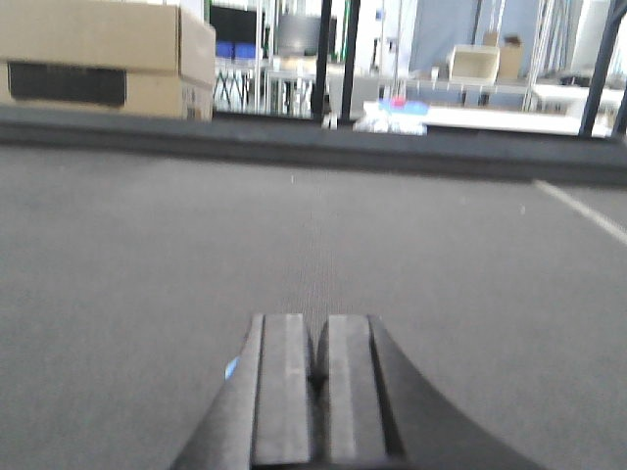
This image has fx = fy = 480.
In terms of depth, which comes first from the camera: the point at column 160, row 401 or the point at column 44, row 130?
point at column 160, row 401
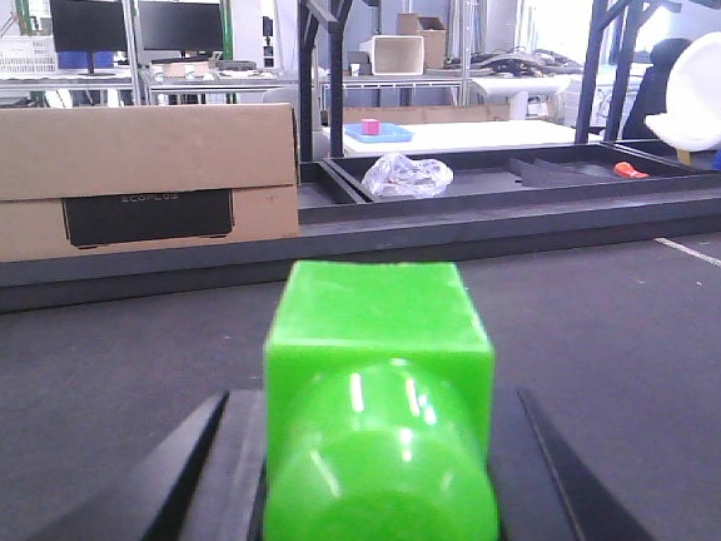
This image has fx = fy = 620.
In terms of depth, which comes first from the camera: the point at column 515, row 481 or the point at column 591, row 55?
point at column 515, row 481
